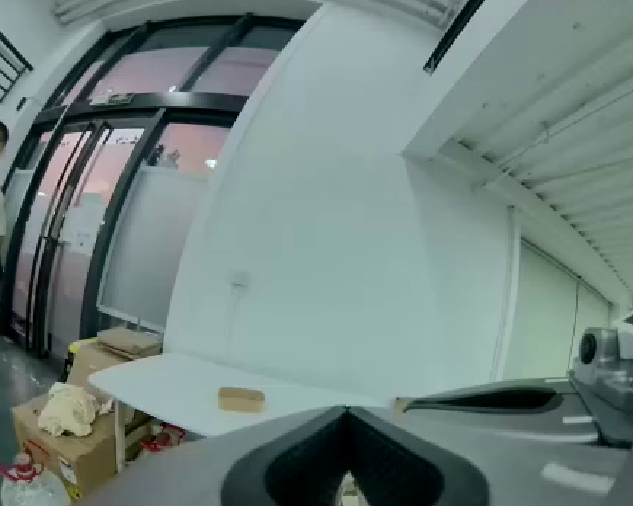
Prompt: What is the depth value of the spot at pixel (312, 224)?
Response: 127.3 cm

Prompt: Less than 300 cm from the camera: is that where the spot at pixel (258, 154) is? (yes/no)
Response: Yes

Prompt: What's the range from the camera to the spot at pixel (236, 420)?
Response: 55.2 cm

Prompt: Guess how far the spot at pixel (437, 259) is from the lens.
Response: 130.7 cm

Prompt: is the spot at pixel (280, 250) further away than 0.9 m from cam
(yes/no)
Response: Yes

